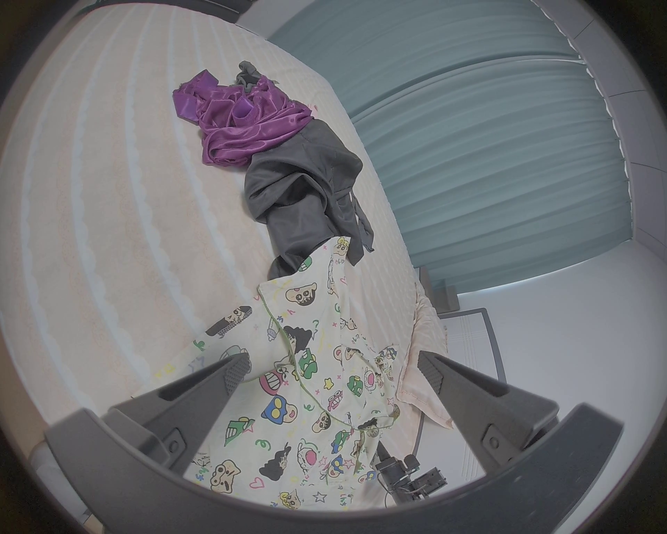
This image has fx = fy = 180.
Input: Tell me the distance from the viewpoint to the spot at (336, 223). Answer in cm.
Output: 34.4 cm
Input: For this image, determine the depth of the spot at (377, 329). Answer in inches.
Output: 20.2 in
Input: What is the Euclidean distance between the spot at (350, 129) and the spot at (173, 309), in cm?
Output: 113.4 cm
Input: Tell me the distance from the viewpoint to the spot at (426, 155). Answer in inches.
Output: 43.9 in
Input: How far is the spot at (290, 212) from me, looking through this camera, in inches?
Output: 10.7 in
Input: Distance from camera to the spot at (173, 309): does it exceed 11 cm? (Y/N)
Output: Y
